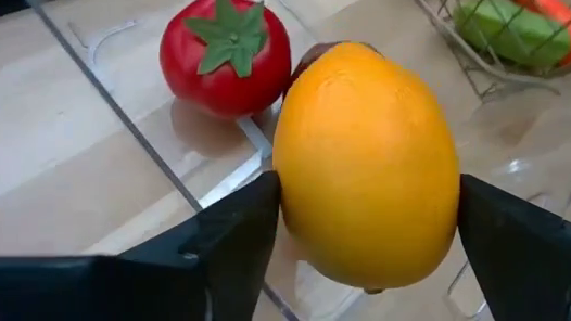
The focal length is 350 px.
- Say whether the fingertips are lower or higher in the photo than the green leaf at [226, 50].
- lower
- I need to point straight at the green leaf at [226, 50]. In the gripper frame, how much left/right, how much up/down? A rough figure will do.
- left by 6 cm, then up by 3 cm
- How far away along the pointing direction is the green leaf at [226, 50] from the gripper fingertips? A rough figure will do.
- 8 cm
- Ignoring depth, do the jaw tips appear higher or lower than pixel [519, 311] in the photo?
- higher
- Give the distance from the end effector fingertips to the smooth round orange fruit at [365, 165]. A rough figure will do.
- 2 cm
